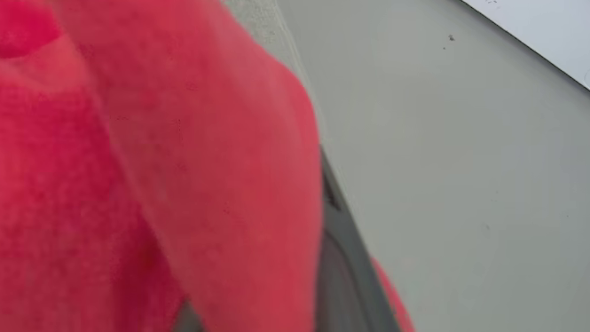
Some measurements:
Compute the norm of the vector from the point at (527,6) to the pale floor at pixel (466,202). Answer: about 360mm
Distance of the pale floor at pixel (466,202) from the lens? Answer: about 673mm
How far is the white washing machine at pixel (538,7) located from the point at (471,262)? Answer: about 443mm
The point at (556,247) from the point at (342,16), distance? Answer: about 507mm
